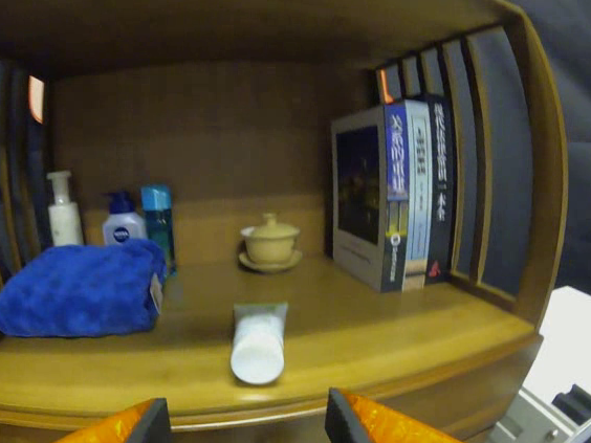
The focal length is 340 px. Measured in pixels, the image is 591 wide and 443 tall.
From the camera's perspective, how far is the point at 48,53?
30.6 cm

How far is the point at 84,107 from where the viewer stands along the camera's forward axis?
1.513 feet

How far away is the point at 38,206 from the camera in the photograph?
0.386 meters

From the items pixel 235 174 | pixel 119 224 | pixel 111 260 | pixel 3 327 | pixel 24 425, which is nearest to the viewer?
pixel 24 425

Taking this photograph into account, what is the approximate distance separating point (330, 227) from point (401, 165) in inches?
10.91

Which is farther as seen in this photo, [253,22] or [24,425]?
[253,22]

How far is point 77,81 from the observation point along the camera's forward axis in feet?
1.437

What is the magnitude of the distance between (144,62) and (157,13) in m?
0.183

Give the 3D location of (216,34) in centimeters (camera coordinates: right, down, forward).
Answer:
(-9.1, -29.3, 38.7)

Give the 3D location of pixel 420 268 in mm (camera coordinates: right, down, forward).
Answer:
(166, 66, 428)

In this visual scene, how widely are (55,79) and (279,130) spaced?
1.308 ft

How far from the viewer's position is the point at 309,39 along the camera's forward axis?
0.435 meters

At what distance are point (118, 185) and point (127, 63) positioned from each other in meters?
0.235

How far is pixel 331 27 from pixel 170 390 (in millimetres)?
493

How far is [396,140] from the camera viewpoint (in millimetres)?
372

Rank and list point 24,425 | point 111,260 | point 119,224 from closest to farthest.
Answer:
point 24,425 < point 111,260 < point 119,224

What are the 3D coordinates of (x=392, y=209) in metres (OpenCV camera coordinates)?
(0.113, -0.017, 0.390)

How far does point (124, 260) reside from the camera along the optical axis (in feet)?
1.119

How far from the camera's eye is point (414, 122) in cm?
37.4

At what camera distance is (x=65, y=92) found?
0.438 meters

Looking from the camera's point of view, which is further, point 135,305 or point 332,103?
point 332,103

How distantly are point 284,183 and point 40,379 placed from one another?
19.72 inches

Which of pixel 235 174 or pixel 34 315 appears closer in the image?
pixel 34 315
